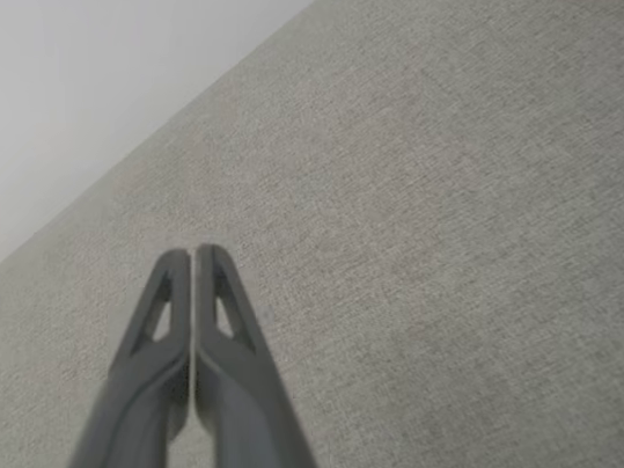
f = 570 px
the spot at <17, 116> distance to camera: 479 millimetres
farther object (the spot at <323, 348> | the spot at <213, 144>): the spot at <213, 144>
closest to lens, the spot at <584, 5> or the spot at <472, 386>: the spot at <472, 386>
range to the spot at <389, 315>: 217 millimetres
